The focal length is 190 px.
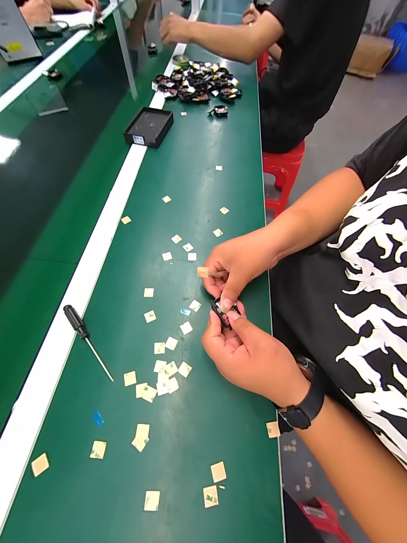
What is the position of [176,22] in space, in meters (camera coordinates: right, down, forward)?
(-0.092, -0.861, 0.658)

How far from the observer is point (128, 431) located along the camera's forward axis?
240 millimetres

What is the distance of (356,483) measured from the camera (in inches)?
8.15

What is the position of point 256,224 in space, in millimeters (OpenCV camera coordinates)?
(110, -97, 395)

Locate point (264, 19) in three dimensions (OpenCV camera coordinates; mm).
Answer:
(184, -758, 573)

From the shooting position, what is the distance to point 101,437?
0.23m

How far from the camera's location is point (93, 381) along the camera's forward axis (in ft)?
0.86

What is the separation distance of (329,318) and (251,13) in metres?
1.29

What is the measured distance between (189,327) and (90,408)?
163 mm

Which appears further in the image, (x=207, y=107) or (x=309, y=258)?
(x=207, y=107)

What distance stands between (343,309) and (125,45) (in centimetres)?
178.0

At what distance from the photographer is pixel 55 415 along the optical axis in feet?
0.80

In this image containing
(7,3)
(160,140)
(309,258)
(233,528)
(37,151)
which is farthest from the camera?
(37,151)

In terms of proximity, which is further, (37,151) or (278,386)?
(37,151)

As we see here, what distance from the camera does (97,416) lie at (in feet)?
0.80

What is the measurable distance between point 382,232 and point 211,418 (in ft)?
0.99

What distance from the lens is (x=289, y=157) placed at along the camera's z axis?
1045mm

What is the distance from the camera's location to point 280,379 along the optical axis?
0.21 meters

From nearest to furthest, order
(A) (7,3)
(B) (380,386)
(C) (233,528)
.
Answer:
(B) (380,386)
(C) (233,528)
(A) (7,3)

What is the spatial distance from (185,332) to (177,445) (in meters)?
0.13

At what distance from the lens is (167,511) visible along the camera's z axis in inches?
8.24

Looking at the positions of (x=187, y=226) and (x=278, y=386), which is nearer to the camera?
(x=278, y=386)

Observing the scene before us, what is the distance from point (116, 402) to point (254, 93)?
0.94 m
